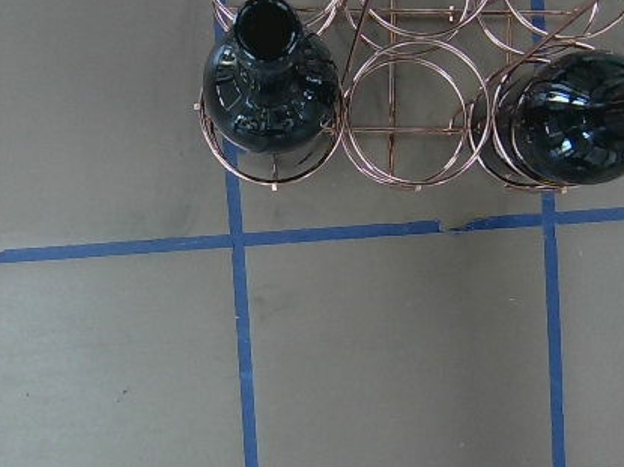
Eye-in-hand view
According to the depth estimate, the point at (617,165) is 36 centimeters from the camera.
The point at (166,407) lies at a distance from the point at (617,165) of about 36 centimeters.
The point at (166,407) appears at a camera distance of 53 centimeters.
